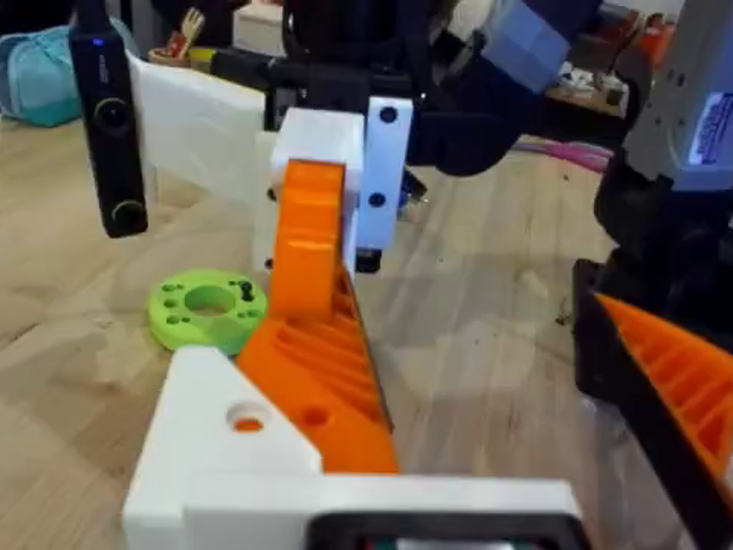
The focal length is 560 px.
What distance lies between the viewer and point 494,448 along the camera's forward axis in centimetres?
37.0

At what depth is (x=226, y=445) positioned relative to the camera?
0.307 ft

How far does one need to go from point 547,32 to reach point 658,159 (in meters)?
0.14

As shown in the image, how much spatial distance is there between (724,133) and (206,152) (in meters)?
0.31

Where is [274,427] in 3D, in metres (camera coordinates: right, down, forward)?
(-0.017, 0.027, 0.099)

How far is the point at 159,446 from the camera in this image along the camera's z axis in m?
0.09

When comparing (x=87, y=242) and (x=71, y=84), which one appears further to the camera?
(x=71, y=84)

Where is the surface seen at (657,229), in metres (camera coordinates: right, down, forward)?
(0.195, -0.030, 0.392)

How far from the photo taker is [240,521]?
80mm

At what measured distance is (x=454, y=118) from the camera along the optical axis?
1.033 feet

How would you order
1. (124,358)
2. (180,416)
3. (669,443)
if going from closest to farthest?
(180,416)
(669,443)
(124,358)

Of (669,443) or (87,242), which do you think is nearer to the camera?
(669,443)

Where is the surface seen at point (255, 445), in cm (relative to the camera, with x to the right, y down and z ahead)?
(-1.9, 2.9, 9.4)

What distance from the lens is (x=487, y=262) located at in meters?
0.57

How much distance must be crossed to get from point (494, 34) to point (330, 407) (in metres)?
0.25

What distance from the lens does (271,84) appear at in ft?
0.77

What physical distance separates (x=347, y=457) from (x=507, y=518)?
3.0 cm

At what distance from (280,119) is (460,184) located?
19.87 inches

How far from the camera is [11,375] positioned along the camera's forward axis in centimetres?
34.1

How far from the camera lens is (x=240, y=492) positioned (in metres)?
0.08

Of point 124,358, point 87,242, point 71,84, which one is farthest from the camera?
point 71,84

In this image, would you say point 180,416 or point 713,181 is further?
point 713,181

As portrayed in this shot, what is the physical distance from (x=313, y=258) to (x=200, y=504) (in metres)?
0.09
